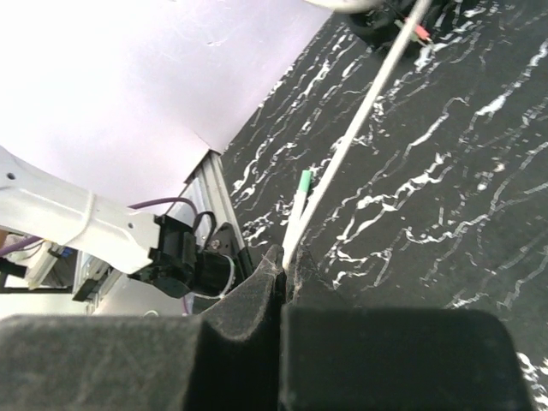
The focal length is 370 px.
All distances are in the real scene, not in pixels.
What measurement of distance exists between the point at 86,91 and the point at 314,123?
38.0cm

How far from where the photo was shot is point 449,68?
15.60 inches

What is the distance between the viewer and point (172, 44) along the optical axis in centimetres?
62.2

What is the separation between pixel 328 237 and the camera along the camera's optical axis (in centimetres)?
44.3

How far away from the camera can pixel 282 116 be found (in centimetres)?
62.4

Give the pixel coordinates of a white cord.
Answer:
(354, 124)

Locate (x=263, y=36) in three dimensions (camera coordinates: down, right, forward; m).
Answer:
(-0.293, -0.017, 0.649)

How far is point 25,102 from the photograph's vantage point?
621 mm

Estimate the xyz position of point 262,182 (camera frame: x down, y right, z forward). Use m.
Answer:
(-0.036, -0.017, 0.595)

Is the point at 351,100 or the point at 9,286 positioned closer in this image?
the point at 351,100

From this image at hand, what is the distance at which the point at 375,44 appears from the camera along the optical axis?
50.4 centimetres

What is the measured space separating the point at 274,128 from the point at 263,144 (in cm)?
3.3

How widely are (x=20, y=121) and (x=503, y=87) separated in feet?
2.286

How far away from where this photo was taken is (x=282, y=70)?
2.229ft

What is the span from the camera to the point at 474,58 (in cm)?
37.5

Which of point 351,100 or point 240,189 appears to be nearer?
point 351,100

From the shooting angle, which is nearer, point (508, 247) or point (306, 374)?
point (306, 374)

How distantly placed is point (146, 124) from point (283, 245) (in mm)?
381
